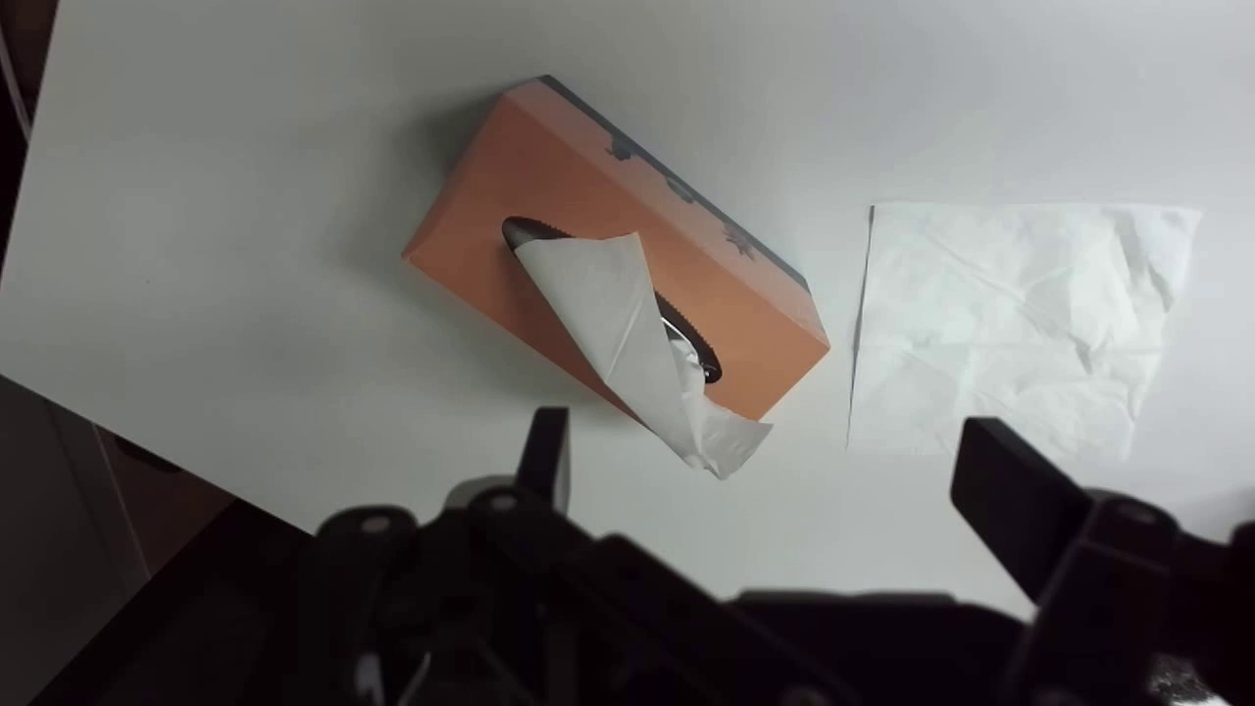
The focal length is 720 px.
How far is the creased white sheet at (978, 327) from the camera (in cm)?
51.7
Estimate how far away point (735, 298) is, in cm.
41.4
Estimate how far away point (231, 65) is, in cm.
50.5
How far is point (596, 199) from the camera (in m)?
0.40
